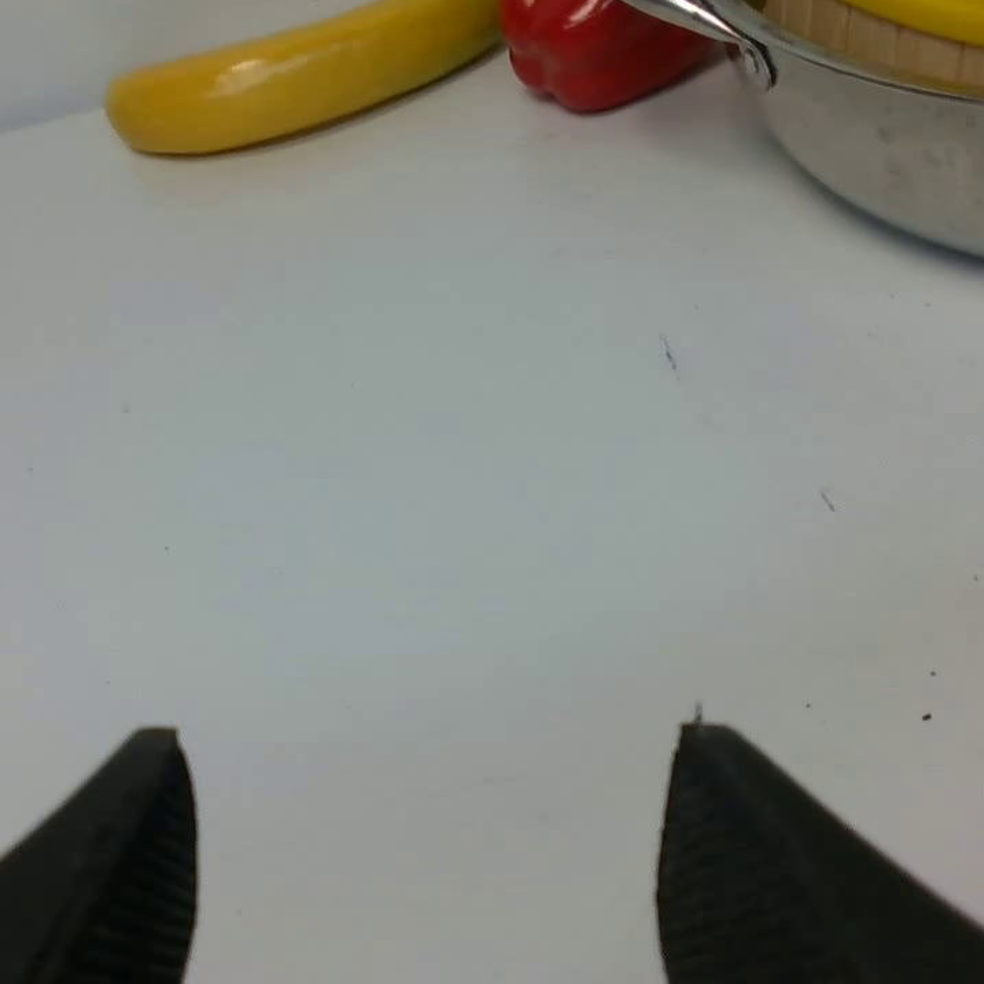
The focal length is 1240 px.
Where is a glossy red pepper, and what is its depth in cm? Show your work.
Location: (599, 52)
Edges: (509, 54), (706, 54)
Size in the image = 706 - 509 = 197 px
Real size ≈ 7.2 cm
Distance from the camera = focal length · real size / size in the image = 1240 · 7.2 / 197 = 45.3 cm
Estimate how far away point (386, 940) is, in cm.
25.0
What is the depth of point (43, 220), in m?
0.485
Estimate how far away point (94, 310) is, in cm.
43.3
